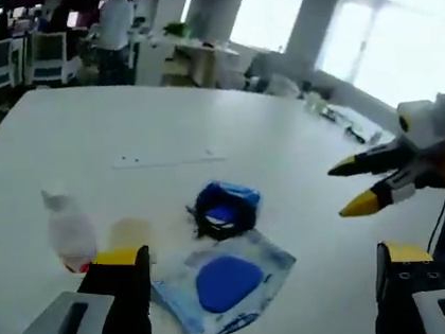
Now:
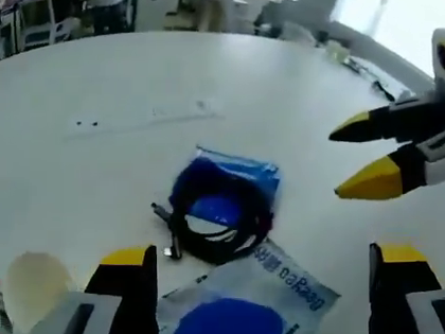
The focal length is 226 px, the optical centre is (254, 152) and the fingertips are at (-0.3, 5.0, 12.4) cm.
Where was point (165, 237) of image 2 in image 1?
[192, 225]
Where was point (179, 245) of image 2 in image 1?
[200, 230]
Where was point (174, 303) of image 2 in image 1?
[197, 258]
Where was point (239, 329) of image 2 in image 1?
[236, 273]
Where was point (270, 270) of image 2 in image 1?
[254, 243]
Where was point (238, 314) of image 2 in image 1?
[235, 266]
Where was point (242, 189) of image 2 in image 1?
[237, 202]
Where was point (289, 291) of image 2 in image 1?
[265, 255]
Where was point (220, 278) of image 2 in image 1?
[224, 246]
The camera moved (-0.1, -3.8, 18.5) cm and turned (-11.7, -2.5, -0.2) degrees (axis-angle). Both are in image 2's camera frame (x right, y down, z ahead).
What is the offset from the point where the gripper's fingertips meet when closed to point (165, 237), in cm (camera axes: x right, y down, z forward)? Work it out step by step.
Same point in image 1: (192, 225)
Lens distortion: large, but it has little effect on this depth
Corrected for the turn = (192, 225) rotated by (11.7, 2.5, 0.2) degrees = (205, 176)
Disparity in y = 176 - 237 = -61 px
Pixels from centre = 176 - 152 = 24 px
Depth = (focal length * move down - pixels from centre * move ahead) / disparity = (226 * (-3.8) - 24 * 18.5) / (-61) = (-858.8 - 444) / (-61) = -1302.8 / (-61) = 21.4 cm
Right of the camera ~ -9.4 cm
Down from the camera ~ 9.0 cm
From the fingertips = (right, down, depth) - fingertips = (-9.4, 9.0, 21.4) - (-0.3, 5.0, 12.4) = (-9.1, 4.0, 9.0) cm
Between the fingers? no
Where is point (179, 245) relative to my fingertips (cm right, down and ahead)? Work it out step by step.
Same point in image 1: (200, 230)
Lens distortion: large, but it has little effect on this depth
Corrected for the turn = (200, 230) rotated by (11.7, 2.5, 0.2) degrees = (212, 180)
Disparity in y = 180 - 245 = -65 px
Pixels from centre = 180 - 152 = 28 px
Depth = (focal length * move down - pixels from centre * move ahead) / disparity = (226 * (-3.8) - 28 * 18.5) / (-65) = (-858.8 - 518) / (-65) = -1376.8 / (-65) = 21.2 cm
Right of the camera ~ -7.8 cm
Down from the camera ~ 9.7 cm
From the fingertips = (right, down, depth) - fingertips = (-7.8, 9.7, 21.2) - (-0.3, 5.0, 12.4) = (-7.5, 4.7, 8.8) cm
Between the fingers? no
